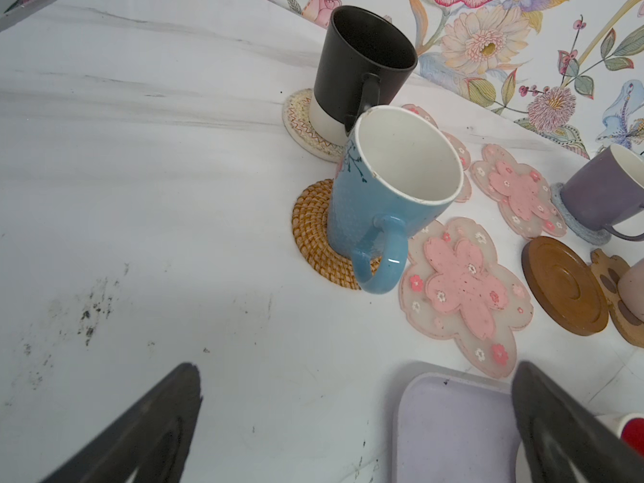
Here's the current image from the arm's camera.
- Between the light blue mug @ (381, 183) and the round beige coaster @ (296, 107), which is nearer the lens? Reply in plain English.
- It looks like the light blue mug is nearer.
